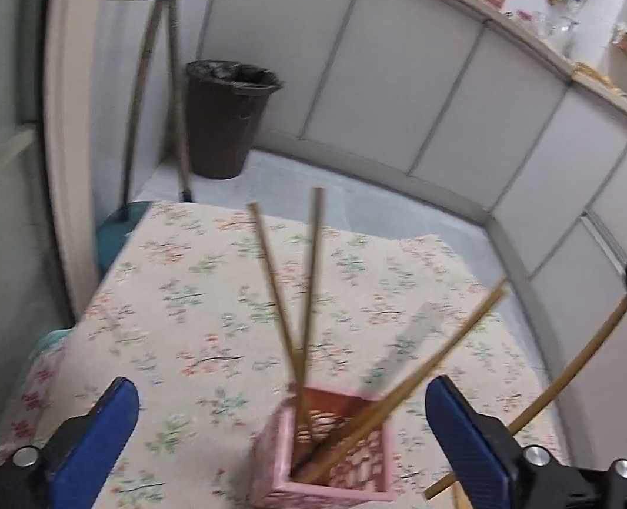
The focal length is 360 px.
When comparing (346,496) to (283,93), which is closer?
(346,496)

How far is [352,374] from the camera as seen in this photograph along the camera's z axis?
1.170 feet

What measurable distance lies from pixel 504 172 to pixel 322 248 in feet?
3.63

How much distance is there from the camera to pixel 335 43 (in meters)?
0.97

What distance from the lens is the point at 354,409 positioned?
0.24m

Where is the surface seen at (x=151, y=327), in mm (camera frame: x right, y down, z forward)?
(-156, 70, 321)

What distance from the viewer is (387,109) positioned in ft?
3.65

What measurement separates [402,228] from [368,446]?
1.00 m

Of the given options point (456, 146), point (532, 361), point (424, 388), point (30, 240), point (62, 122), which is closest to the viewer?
point (62, 122)

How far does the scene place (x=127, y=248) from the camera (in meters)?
0.39

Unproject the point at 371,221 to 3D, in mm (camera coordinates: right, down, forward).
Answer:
(182, -103, 1129)

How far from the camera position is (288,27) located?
3.056ft

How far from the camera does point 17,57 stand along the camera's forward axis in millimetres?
154

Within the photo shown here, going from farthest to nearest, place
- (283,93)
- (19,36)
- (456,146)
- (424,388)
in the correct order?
(456,146) > (283,93) > (424,388) > (19,36)

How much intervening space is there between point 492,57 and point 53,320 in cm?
130.5

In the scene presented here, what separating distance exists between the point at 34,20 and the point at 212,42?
95.9 centimetres

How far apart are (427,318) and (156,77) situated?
2.508ft

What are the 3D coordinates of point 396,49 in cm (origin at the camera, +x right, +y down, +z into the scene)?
(26.4, -63.5, 97.1)

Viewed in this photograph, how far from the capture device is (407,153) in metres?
1.22

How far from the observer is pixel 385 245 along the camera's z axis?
524 mm

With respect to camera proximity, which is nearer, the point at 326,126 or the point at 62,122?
the point at 62,122

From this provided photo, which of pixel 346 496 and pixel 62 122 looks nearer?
pixel 346 496

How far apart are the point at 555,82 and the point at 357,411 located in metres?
1.34
